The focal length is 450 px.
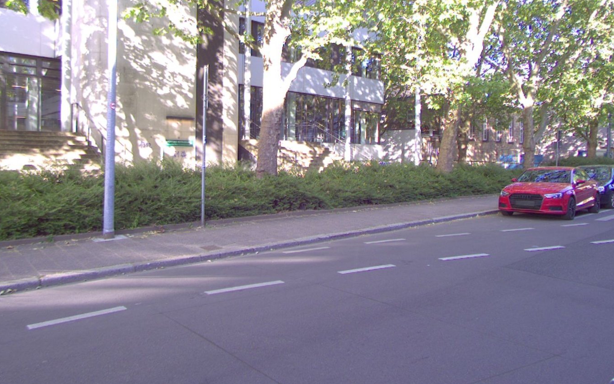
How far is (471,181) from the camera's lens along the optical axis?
17.7 meters

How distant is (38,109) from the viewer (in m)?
18.2

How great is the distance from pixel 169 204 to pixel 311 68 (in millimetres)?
22012

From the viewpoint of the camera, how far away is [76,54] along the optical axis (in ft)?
52.6

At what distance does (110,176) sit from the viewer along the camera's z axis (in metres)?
8.61

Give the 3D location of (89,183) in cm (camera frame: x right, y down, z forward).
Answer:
(-445, -15, 886)

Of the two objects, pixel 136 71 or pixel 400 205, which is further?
pixel 136 71

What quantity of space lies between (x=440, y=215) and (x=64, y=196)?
29.9 ft

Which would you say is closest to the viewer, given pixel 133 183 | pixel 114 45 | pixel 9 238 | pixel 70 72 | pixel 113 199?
pixel 9 238

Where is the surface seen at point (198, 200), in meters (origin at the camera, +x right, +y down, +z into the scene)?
(-2.33, 0.18, 9.49)

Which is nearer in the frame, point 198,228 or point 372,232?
point 198,228

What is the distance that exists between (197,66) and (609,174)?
15981mm

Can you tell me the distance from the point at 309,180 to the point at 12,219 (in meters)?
8.36

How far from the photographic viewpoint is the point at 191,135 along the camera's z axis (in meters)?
17.9

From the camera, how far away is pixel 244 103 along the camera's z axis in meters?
21.0

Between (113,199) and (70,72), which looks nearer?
(113,199)

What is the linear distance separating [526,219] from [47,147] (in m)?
14.3

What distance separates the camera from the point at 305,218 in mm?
10741

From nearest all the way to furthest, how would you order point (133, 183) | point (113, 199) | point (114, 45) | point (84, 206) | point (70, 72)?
point (114, 45) < point (84, 206) < point (113, 199) < point (133, 183) < point (70, 72)

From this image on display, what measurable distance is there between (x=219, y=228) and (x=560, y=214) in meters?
9.88

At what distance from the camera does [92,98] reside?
15.7 m

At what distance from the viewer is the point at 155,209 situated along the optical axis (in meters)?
8.85

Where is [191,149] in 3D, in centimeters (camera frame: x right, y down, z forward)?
(-473, -167, 1799)
